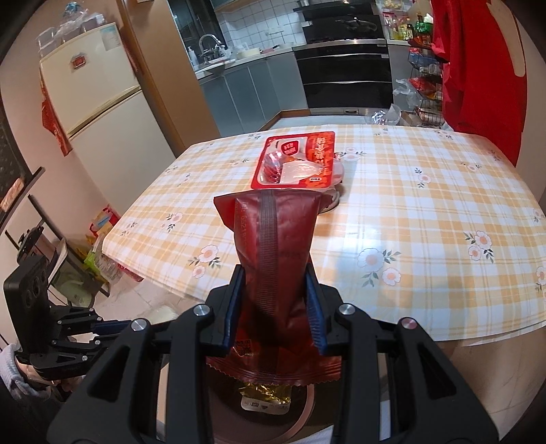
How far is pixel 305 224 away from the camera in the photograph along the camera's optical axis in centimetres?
10.9

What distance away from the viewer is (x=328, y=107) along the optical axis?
1.907 m

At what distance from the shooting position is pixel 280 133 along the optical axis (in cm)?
65.2

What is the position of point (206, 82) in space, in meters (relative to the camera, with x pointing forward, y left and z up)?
(1.202, 0.469, 0.963)

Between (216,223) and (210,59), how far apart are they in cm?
220.7

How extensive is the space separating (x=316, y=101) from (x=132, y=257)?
2.134 meters

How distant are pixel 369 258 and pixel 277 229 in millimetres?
215

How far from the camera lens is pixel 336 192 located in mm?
359

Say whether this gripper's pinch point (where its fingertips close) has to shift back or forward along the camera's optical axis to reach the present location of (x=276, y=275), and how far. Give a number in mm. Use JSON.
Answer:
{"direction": "back", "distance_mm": 30}

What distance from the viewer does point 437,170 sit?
34.4 centimetres

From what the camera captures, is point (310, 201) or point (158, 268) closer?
point (310, 201)

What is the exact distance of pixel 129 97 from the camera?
0.749m

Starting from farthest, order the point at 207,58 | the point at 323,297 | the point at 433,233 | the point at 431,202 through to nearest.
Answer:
the point at 207,58
the point at 431,202
the point at 433,233
the point at 323,297

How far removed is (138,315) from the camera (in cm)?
86.1

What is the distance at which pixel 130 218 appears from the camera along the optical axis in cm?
55.5

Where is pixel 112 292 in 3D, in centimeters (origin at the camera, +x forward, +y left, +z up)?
(101.5, 105.3, -48.5)

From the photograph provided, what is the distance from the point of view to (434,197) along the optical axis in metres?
0.301

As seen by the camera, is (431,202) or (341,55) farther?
(341,55)

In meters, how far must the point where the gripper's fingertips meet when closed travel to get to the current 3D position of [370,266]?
0.187

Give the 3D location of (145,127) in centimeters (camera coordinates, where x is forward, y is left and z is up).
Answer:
(89.3, 68.5, 48.9)

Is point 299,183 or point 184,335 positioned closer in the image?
point 184,335

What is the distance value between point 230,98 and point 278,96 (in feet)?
2.574

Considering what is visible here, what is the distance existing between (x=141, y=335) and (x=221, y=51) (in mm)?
2882

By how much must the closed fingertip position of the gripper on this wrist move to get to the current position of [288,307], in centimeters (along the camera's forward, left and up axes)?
(-3.0, -0.7, -0.8)

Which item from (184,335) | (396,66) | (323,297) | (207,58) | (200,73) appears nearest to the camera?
(184,335)

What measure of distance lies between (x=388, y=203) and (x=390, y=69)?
1.817 m

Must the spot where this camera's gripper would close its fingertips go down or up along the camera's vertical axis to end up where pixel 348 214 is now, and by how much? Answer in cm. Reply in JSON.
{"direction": "up", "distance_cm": 4.3}
